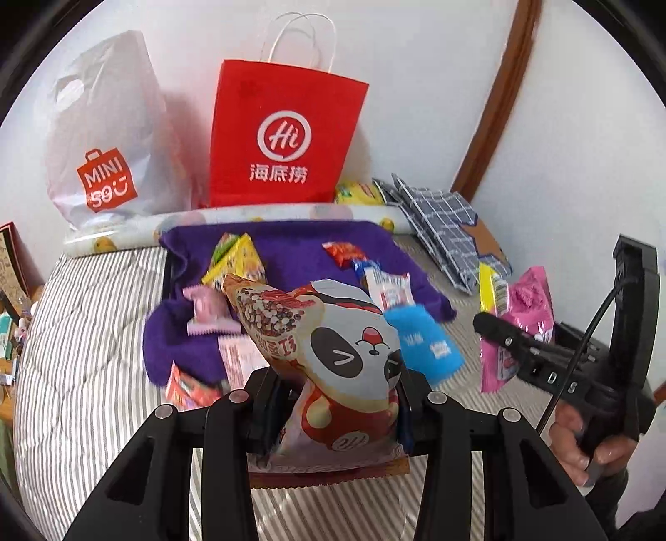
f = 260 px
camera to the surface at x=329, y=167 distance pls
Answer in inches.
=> 15.9in
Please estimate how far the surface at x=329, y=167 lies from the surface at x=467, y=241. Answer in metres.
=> 0.341m
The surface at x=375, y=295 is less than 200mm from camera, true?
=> no
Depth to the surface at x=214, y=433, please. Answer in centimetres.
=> 5.6cm
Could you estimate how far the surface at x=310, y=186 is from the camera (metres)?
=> 0.418m
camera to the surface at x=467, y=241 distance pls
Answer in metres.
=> 0.519m
